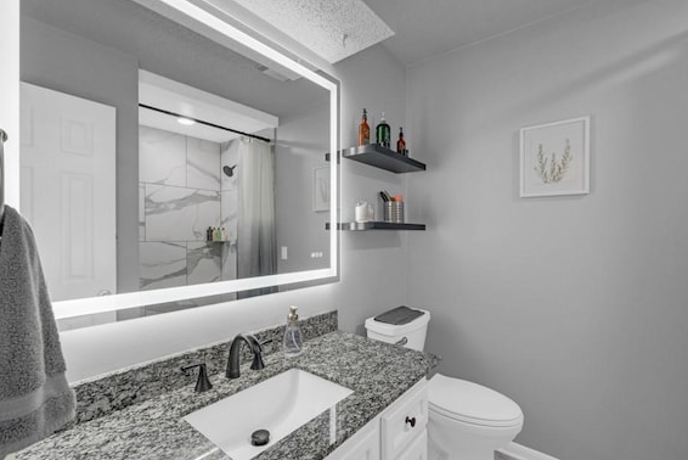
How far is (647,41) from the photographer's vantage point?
1.59 meters

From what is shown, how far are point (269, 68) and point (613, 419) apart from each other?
2.34 meters

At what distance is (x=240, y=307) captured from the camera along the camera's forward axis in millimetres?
1213

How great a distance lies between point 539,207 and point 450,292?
73 cm

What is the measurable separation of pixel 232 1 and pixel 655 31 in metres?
1.93

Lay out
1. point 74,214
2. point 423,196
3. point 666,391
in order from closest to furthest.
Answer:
point 74,214 → point 666,391 → point 423,196

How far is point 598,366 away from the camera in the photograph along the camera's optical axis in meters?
1.67

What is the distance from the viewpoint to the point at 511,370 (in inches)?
75.1

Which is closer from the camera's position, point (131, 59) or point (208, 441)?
point (208, 441)

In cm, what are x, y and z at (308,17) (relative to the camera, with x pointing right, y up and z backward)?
(-15, 85, -130)

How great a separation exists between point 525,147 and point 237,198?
1.62 meters

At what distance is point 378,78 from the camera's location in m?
2.02

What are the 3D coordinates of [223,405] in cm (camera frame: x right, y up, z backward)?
(-36, -53, -95)

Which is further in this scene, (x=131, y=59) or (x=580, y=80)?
(x=580, y=80)

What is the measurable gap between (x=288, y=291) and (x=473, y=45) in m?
1.89

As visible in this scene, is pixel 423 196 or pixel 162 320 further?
pixel 423 196

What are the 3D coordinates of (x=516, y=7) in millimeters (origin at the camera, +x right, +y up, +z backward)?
(912, 1178, -1748)

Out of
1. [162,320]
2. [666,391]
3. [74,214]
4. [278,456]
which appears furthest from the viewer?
[666,391]

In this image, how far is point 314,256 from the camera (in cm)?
156

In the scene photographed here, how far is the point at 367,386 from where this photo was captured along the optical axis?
3.38 ft

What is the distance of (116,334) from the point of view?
0.89m

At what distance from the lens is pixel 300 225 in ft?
4.92

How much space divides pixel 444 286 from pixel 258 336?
1360mm
